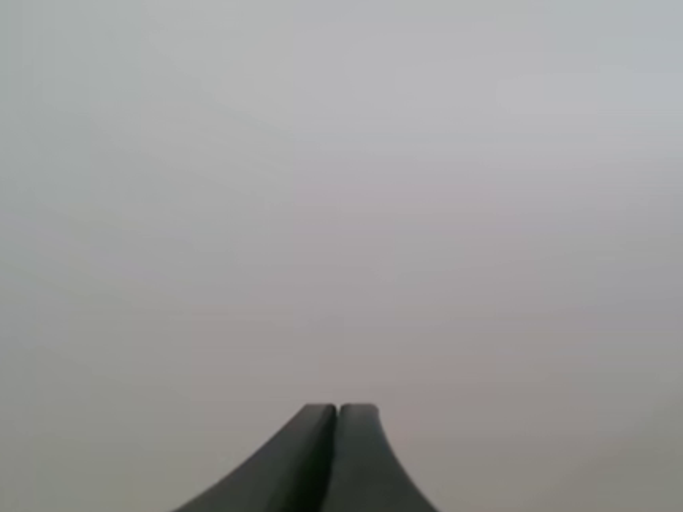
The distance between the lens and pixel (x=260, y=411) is 54.6 centimeters.
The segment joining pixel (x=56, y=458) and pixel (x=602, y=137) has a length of 56.0 centimeters.
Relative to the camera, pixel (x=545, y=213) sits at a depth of 54.3 centimeters.
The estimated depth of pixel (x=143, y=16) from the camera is 55.3 centimeters.
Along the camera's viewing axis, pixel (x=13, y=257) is 55.3 centimeters out.
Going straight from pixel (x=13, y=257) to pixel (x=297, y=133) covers 26.3 centimeters.
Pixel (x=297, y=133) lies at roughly 54.7 centimeters from the camera.
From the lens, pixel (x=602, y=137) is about 54.4 centimeters away.
